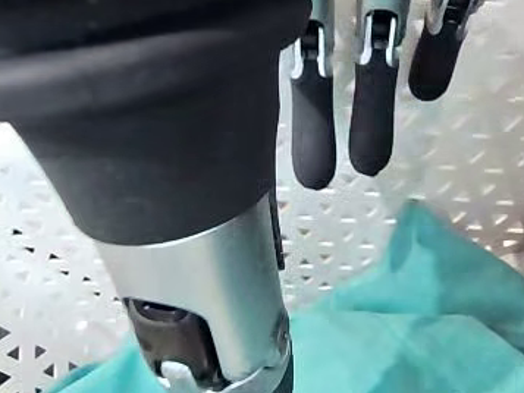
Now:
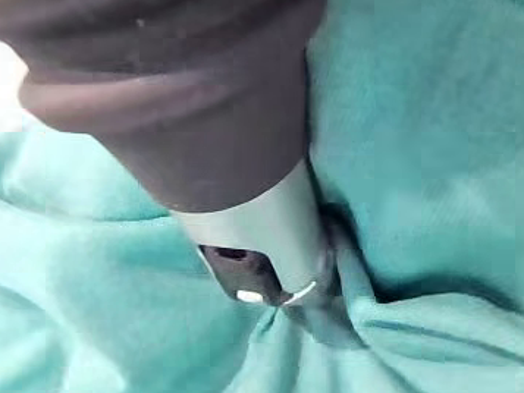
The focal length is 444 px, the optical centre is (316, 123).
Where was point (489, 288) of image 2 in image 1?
out of view
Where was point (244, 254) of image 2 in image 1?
on the gripper
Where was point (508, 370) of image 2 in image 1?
out of view
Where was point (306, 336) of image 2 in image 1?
out of view
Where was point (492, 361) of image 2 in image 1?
out of view
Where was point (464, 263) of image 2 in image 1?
out of view
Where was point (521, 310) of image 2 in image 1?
out of view
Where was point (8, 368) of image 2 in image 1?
out of view
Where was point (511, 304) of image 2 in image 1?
out of view
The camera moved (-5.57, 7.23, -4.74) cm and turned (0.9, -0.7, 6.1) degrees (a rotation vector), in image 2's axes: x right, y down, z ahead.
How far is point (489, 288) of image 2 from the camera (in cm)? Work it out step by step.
Same point in image 1: out of view, so can't triangulate
Depth ≈ 8.0 cm
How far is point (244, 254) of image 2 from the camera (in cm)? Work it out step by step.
Same point in image 1: it moves with the camera, so can't triangulate
Depth ≈ 8.6 cm
